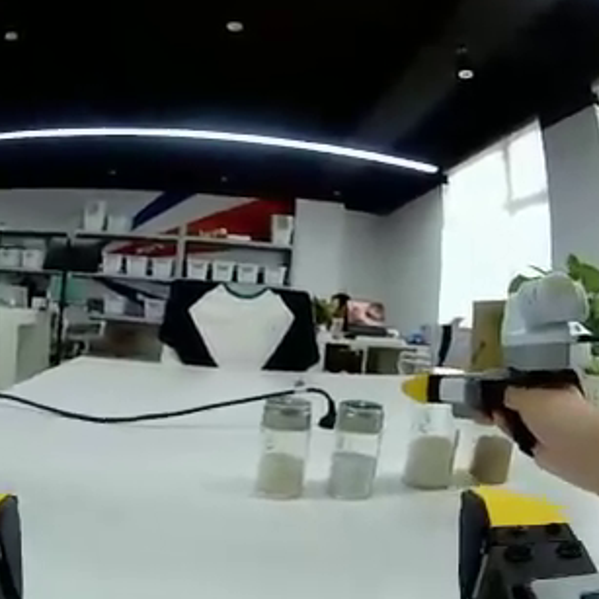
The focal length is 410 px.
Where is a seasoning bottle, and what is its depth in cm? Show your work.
Location: (289, 414)
Endpoints: (261, 445), (308, 449)
Size in the image = √((308 - 261)² + (449 - 445)²) = 47 px
Physical size ≈ 4.2 cm
Depth = focal length · physical size / size in the image = 410 · 4.2 / 47 = 36.6 cm
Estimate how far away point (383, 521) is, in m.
0.302
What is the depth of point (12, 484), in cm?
29.9
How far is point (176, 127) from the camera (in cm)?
362.1
